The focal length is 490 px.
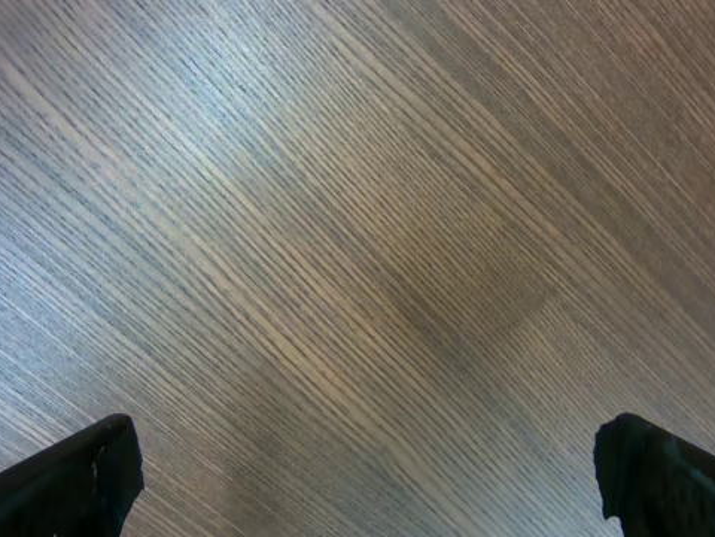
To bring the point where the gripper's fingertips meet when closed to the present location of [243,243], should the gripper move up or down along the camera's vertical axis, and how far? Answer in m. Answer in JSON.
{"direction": "up", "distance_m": 0.043}

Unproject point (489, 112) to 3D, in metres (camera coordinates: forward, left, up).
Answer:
(0.186, -0.051, 0.060)

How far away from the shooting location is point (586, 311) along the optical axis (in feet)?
0.64

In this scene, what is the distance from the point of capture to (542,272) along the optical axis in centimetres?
19.3

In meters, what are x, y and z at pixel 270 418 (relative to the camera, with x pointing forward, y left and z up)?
(0.192, 0.034, -0.059)

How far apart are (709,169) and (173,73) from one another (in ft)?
0.71

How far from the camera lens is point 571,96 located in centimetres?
18.7

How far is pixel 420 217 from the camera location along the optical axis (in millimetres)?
188

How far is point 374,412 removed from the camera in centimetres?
19.5

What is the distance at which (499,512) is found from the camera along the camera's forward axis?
20.3 centimetres

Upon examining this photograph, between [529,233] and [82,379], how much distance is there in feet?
0.60

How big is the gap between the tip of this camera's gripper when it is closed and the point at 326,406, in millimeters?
101

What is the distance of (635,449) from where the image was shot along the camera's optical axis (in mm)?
84

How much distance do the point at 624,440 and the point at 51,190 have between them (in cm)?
19.4

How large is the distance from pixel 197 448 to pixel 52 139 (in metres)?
0.13

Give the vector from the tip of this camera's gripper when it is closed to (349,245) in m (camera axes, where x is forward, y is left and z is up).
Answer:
(0.092, 0.006, 0.043)

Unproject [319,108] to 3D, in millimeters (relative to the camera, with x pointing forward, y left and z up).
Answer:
(181, 14, 60)

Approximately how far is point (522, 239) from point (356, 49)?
97 millimetres

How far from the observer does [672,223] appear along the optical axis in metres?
0.20

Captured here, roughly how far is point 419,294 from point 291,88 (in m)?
0.09

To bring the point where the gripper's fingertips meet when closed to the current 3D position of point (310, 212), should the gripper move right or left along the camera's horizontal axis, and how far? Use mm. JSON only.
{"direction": "left", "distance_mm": 21}

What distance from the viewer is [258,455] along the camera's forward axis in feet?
0.63
